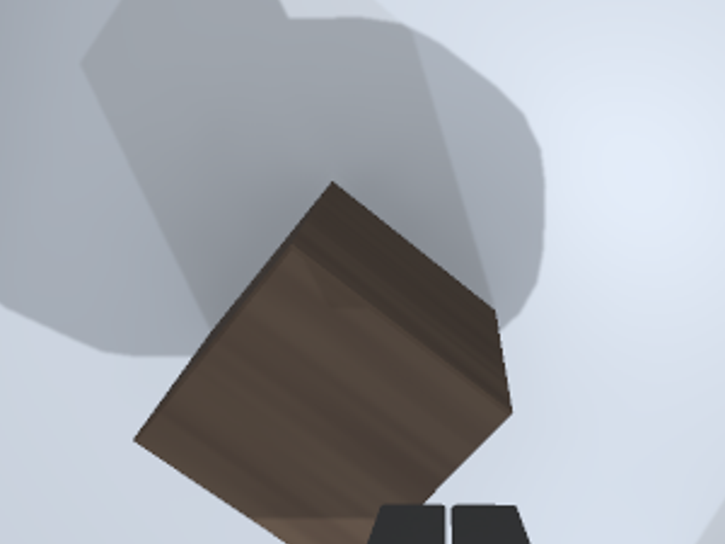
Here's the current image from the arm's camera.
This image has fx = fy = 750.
Who's farther from the camera here, the cube at [337, 385] or the tray at [525, 95]?
a) the cube
b) the tray
Answer: b)
Which is closest to the camera between the point at [119, 3] and the point at [73, 402]?
a) the point at [73, 402]
b) the point at [119, 3]
Answer: b)
Taking 0.06 meters as the threshold, is the point at [711, 68] beyond it from the camera?
a) No
b) Yes
Answer: b)
By what amount is the point at [3, 361] deeper than the point at [387, 429]?
a) 0.051 meters
b) 0.035 meters
c) 0.025 meters
d) 0.017 meters
Answer: a)
Can you tell how far the point at [194, 453] is from the camera?
a) 0.728 meters
b) 0.117 meters
c) 0.215 meters
d) 0.396 meters
Answer: b)
Is the point at [25, 436] more distant from the camera than 0.09 meters?
a) No
b) Yes
Answer: b)
I want to know how far the tray at [525, 95] is from the cube at [337, 385].
a) 0.117 meters
b) 0.063 meters
c) 0.034 meters
d) 0.018 meters
Answer: b)
I'd like to know the distance between the point at [194, 453] and the point at [711, 68].
a) 0.063 meters
b) 0.109 meters
Answer: b)
